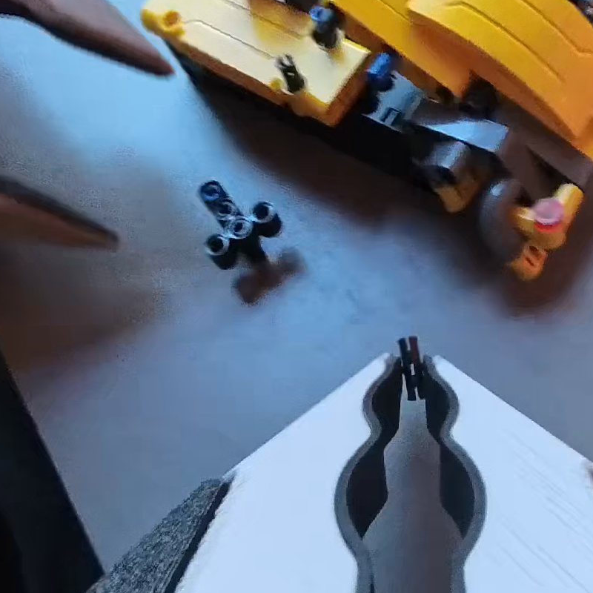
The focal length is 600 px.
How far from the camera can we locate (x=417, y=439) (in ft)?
0.50

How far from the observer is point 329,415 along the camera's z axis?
0.363 ft

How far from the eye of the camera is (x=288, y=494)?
0.296 ft

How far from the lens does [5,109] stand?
0.26m

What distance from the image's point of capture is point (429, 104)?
0.539 ft

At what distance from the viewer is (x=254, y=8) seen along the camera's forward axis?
7.76 inches
